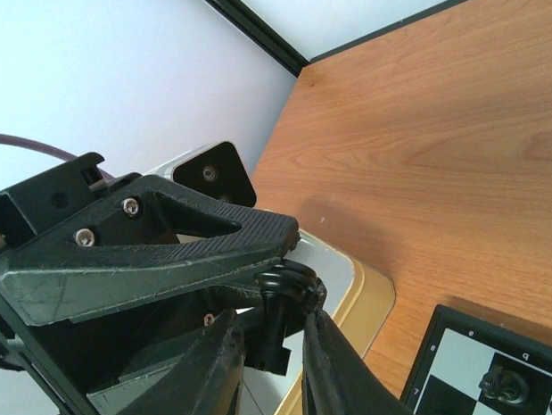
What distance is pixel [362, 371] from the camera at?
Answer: 61mm
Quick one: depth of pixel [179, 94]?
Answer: 601mm
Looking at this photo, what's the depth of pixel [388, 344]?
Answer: 286mm
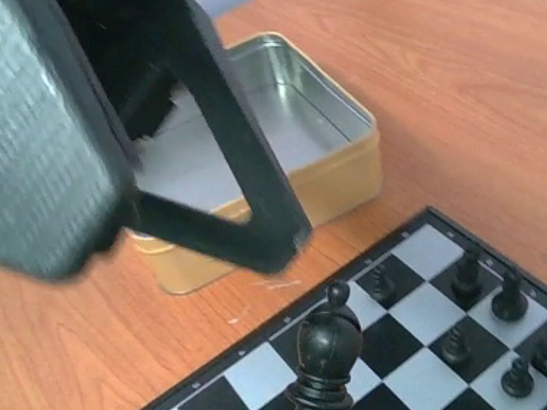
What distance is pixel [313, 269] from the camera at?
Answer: 379mm
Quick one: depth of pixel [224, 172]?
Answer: 471mm
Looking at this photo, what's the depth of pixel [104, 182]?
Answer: 62mm
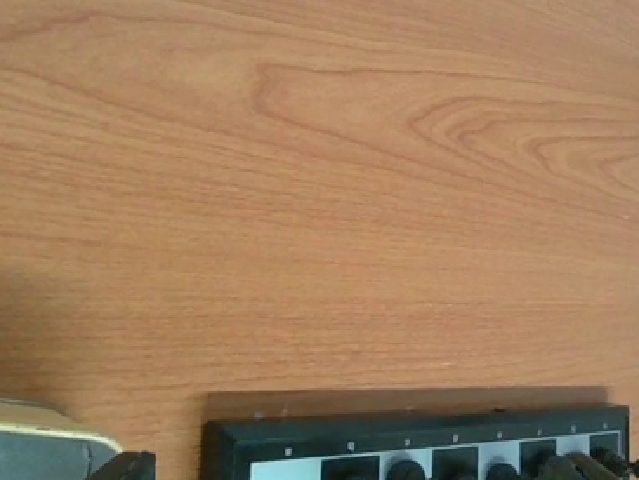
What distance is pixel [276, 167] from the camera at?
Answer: 298mm
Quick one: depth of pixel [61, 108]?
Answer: 247mm
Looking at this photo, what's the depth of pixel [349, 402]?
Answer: 309mm
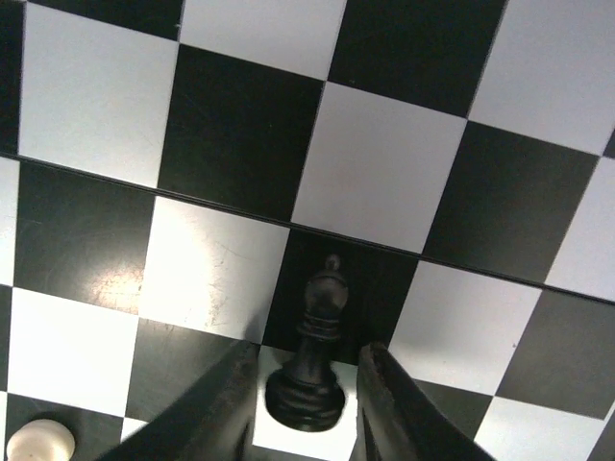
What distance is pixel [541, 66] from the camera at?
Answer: 78mm
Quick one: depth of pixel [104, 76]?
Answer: 79mm
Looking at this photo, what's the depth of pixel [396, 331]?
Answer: 94mm
